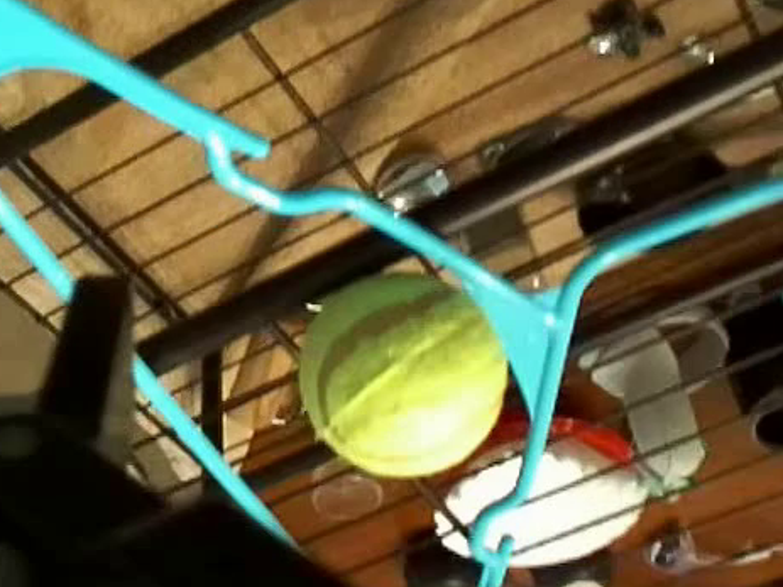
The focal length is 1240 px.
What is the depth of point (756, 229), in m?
0.791
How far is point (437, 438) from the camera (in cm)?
37.0
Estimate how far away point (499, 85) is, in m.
0.739
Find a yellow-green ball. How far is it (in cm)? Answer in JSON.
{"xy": [401, 356], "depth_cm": 36.6}
